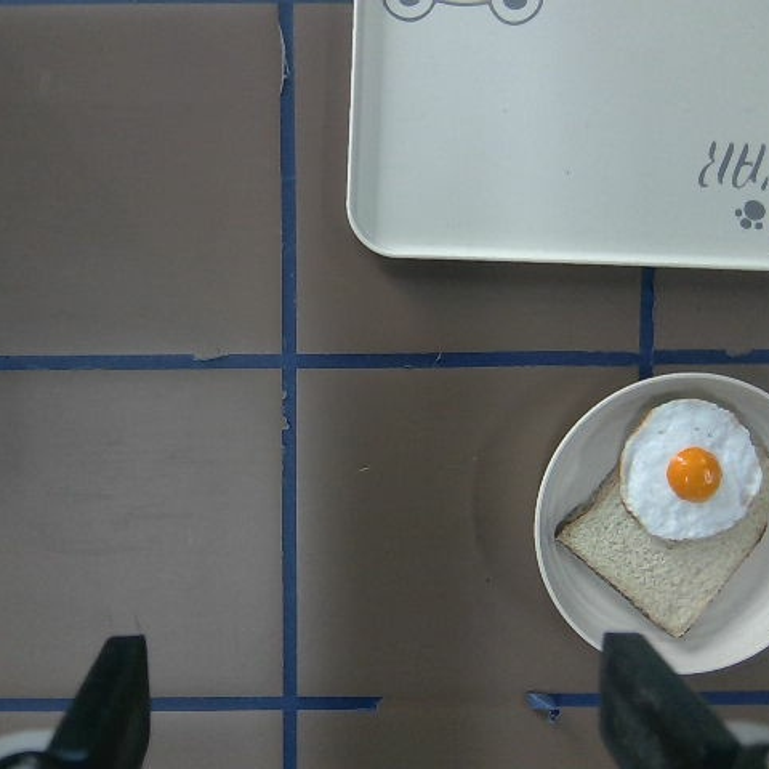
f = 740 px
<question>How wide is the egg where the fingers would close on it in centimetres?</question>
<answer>9.1</answer>
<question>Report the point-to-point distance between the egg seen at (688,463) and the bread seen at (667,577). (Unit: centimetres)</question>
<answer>7.9</answer>
